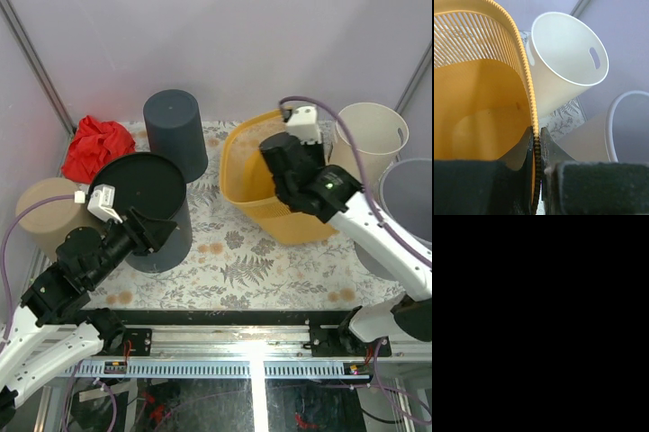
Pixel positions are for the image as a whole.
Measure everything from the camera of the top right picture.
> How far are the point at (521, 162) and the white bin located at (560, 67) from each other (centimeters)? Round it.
49 centimeters.
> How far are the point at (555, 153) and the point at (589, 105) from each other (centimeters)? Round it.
61 centimeters.
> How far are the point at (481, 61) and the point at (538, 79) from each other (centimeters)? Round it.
14 centimeters.
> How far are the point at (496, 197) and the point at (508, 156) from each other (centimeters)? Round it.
6 centimeters.
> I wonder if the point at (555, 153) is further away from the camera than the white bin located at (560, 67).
No.
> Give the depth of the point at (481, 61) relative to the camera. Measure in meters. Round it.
0.25 meters.
